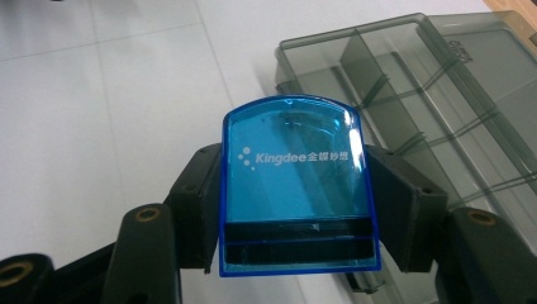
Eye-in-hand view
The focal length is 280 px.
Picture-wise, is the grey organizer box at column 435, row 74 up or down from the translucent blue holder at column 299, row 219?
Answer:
up
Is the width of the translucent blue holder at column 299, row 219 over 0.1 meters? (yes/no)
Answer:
No
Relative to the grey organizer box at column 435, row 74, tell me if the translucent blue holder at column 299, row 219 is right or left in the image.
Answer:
left
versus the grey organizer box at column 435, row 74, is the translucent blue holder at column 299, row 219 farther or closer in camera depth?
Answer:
closer
